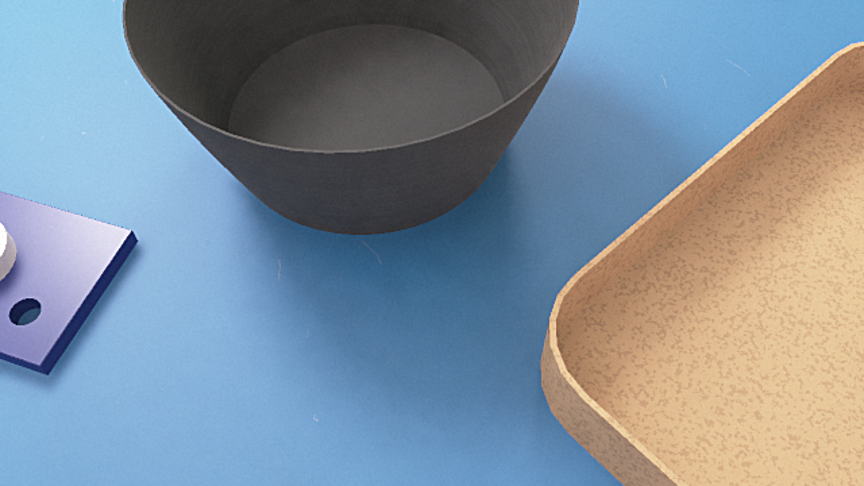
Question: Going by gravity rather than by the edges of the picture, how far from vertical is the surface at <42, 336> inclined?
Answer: 90 degrees.

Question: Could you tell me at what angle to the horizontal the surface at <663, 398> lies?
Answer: 0 degrees.

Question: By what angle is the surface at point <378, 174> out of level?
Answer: 75 degrees.

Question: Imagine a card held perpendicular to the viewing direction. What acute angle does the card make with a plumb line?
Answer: 55 degrees.

